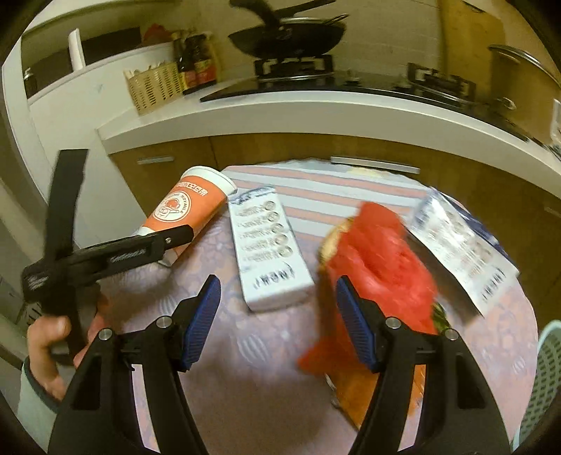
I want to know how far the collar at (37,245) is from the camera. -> Not in the image.
I want to know how far point (186,130) is from the camera. -> 34.7 cm.
Point to a white counter. -> (316,109)
